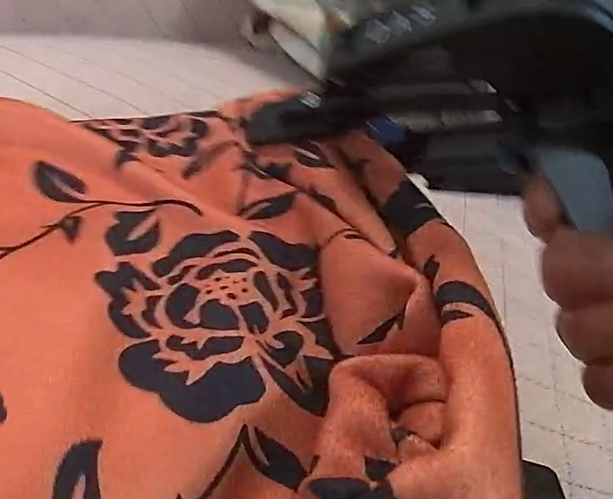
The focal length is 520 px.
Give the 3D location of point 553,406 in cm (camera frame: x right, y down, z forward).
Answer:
(14.8, 9.6, 28.1)

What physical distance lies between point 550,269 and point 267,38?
45.7 cm

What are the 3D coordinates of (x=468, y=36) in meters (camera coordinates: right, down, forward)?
(0.032, -0.046, 0.100)

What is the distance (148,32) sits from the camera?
1.609 feet

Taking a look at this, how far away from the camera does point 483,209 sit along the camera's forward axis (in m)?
0.425

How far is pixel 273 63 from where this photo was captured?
0.516 meters

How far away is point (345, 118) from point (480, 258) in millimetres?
248

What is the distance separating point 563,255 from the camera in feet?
0.375

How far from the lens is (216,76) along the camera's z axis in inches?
17.84

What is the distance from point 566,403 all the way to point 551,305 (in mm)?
92

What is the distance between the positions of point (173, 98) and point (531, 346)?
0.327 m

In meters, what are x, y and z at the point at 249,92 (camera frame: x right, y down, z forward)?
(-0.055, -0.138, 0.448)

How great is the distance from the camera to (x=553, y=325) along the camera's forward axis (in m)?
0.341

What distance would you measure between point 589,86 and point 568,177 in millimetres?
24

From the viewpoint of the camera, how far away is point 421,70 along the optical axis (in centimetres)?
11.6

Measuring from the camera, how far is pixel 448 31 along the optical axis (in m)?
0.100

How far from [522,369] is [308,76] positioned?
0.355 meters

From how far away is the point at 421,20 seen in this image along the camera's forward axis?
0.105m
